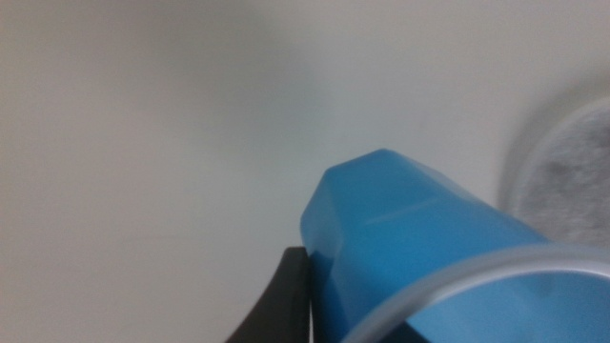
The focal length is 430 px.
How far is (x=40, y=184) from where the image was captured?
159 millimetres

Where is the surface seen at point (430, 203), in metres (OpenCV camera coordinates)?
(0.048, 0.012, 0.166)

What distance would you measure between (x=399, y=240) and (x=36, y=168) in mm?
132

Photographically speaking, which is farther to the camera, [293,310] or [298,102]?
[298,102]

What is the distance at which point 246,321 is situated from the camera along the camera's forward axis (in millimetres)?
82

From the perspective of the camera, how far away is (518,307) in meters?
0.170

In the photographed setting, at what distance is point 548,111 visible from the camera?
184 mm

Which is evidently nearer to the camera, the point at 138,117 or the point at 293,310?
the point at 293,310

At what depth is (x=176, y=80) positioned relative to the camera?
156 mm

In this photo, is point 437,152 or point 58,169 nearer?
point 58,169

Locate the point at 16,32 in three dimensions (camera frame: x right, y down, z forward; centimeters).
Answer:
(-9.5, -4.6, 14.3)

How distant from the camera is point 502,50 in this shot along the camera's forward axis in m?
0.173

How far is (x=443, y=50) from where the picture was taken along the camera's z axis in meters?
0.169

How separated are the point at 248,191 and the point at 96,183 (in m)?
0.056

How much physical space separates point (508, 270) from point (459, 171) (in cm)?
4.4

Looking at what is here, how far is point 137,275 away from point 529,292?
0.522 ft

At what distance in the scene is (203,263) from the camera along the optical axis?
0.179 meters

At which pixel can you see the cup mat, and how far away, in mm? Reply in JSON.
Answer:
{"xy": [562, 163], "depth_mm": 189}
